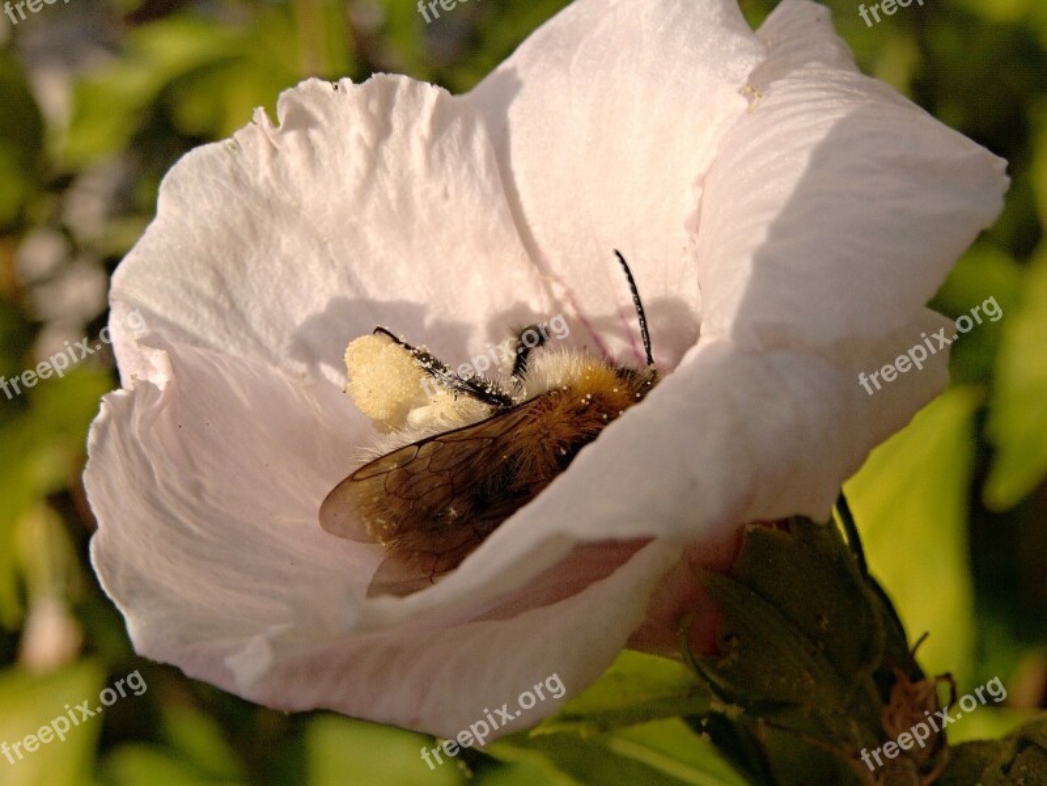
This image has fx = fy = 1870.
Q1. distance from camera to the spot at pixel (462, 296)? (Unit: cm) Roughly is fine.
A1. about 11 cm

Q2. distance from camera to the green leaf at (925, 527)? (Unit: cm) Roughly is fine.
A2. about 12 cm

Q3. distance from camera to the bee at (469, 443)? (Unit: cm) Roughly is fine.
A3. about 9 cm

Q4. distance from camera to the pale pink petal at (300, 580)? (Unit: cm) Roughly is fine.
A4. about 9 cm

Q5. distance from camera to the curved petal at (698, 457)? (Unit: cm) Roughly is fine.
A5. about 7 cm

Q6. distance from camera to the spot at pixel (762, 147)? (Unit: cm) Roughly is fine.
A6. about 9 cm

